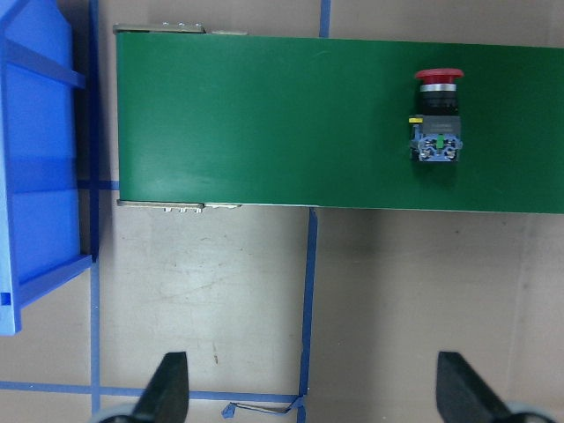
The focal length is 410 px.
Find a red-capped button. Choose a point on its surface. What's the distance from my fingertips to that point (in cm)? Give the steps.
Where the fingertips would meet: pixel (316, 359), depth ≈ 16.0 cm
Red-capped button: pixel (443, 75), depth ≈ 34.9 cm
Ahead = object depth − fingertip depth = 34.9 − 16.0 = 18.9 cm
Right of the fingertips ≈ 12.4 cm
Down from the fingertips ≈ -17.5 cm
Total distance = √(ahead² + right² + down²) = √(18.9² + 12.4² + (-17.5)²) = 28.6 cm
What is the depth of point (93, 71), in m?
0.428
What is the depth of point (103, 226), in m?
0.449
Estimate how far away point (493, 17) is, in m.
0.425
